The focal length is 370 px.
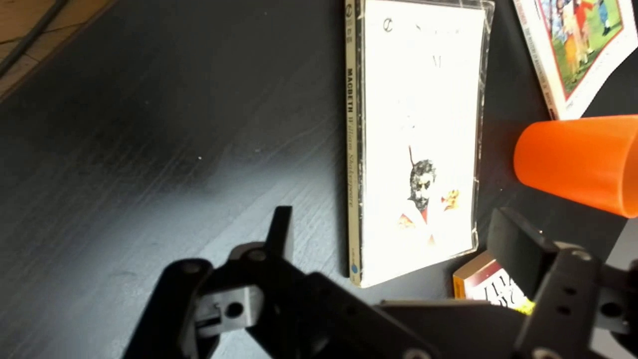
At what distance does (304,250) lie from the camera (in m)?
0.221

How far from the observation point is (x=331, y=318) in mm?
81

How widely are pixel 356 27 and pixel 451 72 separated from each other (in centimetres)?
7.6

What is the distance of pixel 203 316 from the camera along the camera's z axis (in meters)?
0.096

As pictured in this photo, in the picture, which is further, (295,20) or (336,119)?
(336,119)

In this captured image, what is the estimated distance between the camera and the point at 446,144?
0.249 meters

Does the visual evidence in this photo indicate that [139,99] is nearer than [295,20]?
Yes

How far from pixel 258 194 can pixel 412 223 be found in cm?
10.9

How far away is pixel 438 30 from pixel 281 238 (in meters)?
0.171

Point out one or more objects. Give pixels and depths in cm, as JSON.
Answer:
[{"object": "cup", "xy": [572, 164], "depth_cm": 27.2}]

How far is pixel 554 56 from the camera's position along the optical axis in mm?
309

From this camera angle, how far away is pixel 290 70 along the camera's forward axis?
0.195m

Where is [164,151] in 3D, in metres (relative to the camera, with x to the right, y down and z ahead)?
(-0.073, -0.014, 0.170)

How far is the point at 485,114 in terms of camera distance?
0.951 feet

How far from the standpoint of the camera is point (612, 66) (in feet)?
1.199

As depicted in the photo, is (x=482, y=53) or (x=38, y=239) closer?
(x=38, y=239)

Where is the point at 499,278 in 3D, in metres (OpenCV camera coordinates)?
(0.152, 0.084, 0.315)

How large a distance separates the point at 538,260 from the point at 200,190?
14.8cm
